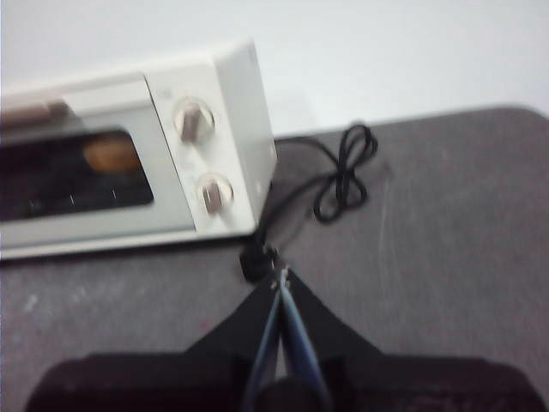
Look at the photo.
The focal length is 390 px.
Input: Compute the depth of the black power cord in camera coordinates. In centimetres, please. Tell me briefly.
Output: It's about 46.1cm away.
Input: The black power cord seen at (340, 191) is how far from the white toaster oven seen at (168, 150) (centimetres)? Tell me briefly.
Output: Straight line: 20.5cm.
